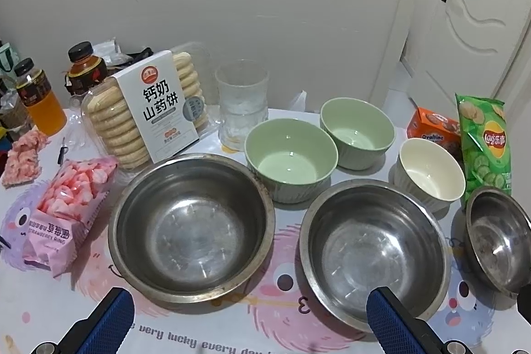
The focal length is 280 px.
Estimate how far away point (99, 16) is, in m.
0.65
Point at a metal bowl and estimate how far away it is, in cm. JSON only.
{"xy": [192, 229], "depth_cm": 38.9}
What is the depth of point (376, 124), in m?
0.46
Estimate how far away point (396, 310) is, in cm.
8.6
